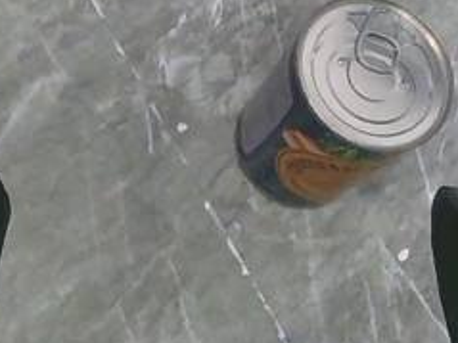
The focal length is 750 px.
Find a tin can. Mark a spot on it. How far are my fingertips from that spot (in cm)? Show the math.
Where the fingertips would meet: pixel (214, 201), depth: about 14.9 cm
Tin can: pixel (355, 96), depth: about 32.4 cm
Forward = object depth - fingertip depth = 32.4 - 14.9 = 17.5 cm
Right of the fingertips: about 5.4 cm
Down from the fingertips: about -2.4 cm
Straight-line distance = sqrt(forward^2 + right^2 + down^2) = sqrt(17.5^2 + 5.4^2 + (-2.4)^2) = 18.5 cm
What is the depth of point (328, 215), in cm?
41.7
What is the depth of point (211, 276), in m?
0.388
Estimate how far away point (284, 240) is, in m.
0.405
